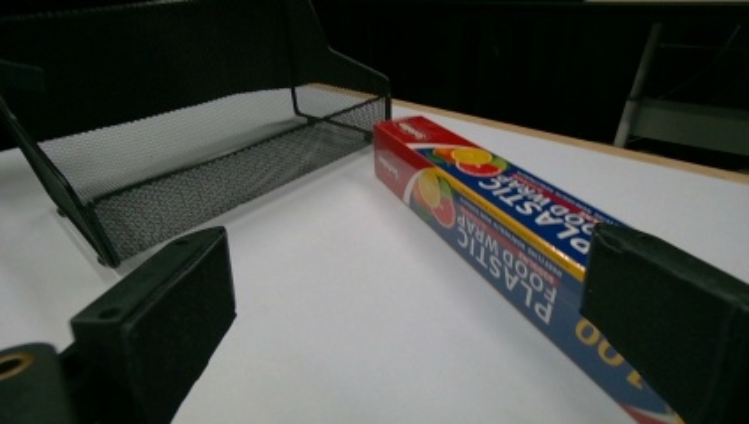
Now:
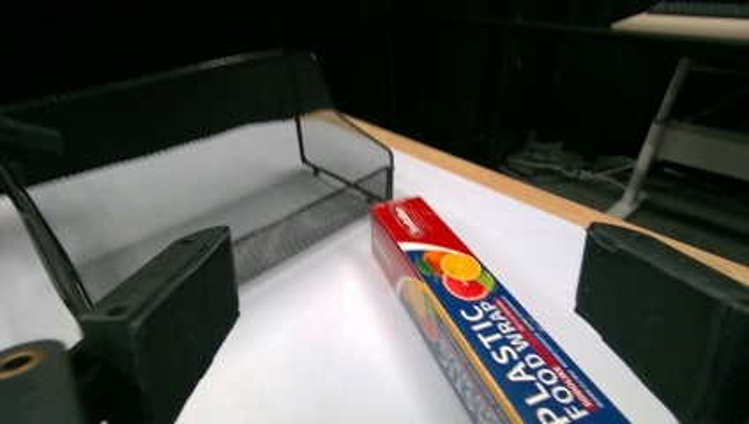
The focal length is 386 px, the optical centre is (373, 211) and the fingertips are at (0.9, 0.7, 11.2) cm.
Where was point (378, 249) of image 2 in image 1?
[383, 166]
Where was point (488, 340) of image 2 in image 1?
[510, 199]
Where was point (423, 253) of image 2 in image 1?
[432, 150]
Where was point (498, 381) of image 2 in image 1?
[527, 225]
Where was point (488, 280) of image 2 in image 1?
[501, 163]
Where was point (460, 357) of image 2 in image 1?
[482, 221]
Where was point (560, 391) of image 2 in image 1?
[589, 227]
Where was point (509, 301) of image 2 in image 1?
[525, 174]
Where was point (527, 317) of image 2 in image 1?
[545, 183]
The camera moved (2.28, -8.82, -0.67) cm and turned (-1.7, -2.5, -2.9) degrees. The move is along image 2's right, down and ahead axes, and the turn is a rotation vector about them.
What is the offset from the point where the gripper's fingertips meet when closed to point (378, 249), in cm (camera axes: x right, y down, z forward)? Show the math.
Same point in image 1: (383, 166)
Lens distortion: small
Without the rotation = (383, 166) rotated by (1.7, 2.5, 2.9) degrees = (403, 155)
Shift in y = 155 - 249 = -94 px
Pixels from centre = 155 - 211 = -56 px
Depth = (focal length · move down - pixels from centre · move ahead) / shift = (386 · (-8.82) - (-56) · (-0.67)) / (-94) = (-3404.52 - 37.52) / (-94) = -3442.04 / (-94) = 36.6 cm
Right of the camera = (x - centre x) · depth / focal length = (378 - 373) · 36.6 / 386 = 0.5 cm
Down from the camera = (y - centre y) · depth / focal length = (249 - 211) · 36.6 / 386 = 3.6 cm
From the fingertips = (right, down, depth) - fingertips = (0.5, 3.6, 36.6) - (0.9, 0.7, 11.2) = (-0.4, 2.9, 25.4) cm
Would the fingertips close on that exact spot? no
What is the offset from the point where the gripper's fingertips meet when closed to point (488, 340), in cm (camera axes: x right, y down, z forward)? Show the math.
Same point in image 1: (510, 199)
Lens distortion: small
Without the rotation = (510, 199) rotated by (1.7, 2.5, 2.9) degrees = (530, 195)
Shift in y = 195 - 340 = -145 px
Pixels from centre = 195 - 211 = -16 px
Depth = (focal length · move down - pixels from centre · move ahead) / shift = (386 · (-8.82) - (-16) · (-0.67)) / (-145) = (-3404.52 - 10.72) / (-145) = -3415.24 / (-145) = 23.6 cm
Right of the camera = (x - centre x) · depth / focal length = (488 - 373) · 23.6 / 386 = 7.0 cm
Down from the camera = (y - centre y) · depth / focal length = (340 - 211) · 23.6 / 386 = 7.9 cm
From the fingertips = (right, down, depth) - fingertips = (7.0, 7.9, 23.6) - (0.9, 0.7, 11.2) = (6.1, 7.2, 12.4) cm
Would the fingertips close on that exact spot? no
